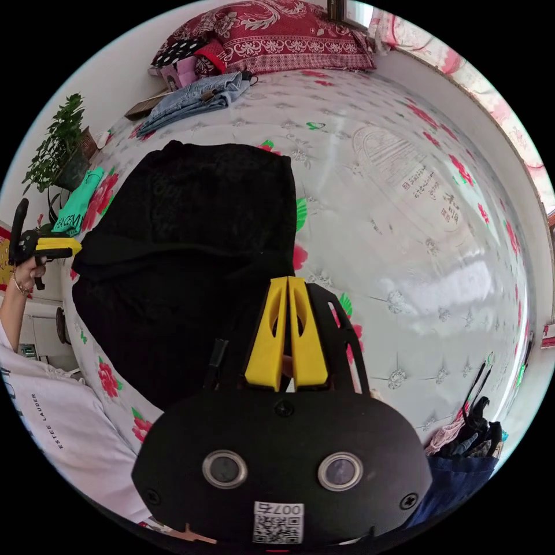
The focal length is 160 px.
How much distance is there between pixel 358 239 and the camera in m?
0.256

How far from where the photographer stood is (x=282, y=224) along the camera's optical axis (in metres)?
0.250

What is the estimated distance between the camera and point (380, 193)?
0.891 ft

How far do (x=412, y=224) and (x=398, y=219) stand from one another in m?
0.040

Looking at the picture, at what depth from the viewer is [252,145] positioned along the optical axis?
29.8 cm

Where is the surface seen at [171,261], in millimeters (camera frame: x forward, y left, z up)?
(250, 189, 40)

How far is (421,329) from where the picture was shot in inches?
9.06

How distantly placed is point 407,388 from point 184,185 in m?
0.615

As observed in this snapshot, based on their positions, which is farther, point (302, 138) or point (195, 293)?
point (302, 138)

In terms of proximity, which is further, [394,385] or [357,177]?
[357,177]

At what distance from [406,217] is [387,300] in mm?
191

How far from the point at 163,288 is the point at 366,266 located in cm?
35.3

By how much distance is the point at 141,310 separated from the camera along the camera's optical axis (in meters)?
0.234

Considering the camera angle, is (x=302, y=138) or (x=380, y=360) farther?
(x=302, y=138)

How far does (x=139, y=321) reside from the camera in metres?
0.231

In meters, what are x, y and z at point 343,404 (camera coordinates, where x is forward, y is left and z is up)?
(0.044, -0.022, -0.041)

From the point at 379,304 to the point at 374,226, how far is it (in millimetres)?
142

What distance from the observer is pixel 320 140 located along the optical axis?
0.298 meters

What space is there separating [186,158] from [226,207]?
0.213m

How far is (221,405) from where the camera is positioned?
4.5cm

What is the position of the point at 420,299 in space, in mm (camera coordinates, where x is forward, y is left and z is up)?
(238, -270, -30)
